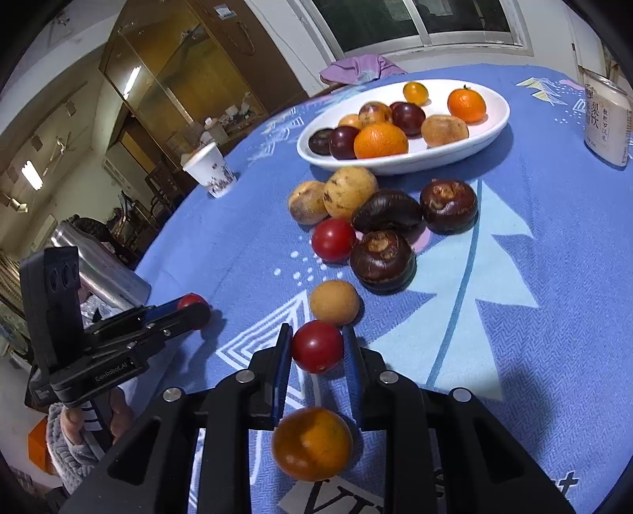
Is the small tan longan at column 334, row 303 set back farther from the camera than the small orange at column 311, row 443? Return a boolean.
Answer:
True
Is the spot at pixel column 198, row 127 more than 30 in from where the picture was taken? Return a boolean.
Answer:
True
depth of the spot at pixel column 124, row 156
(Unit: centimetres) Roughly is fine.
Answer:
Roughly 295 cm.
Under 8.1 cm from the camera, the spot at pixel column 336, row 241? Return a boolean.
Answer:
False
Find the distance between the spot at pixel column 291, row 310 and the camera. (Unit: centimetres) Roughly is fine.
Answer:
Approximately 17 cm.
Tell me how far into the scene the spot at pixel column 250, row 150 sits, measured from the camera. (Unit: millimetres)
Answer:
496 mm or so.
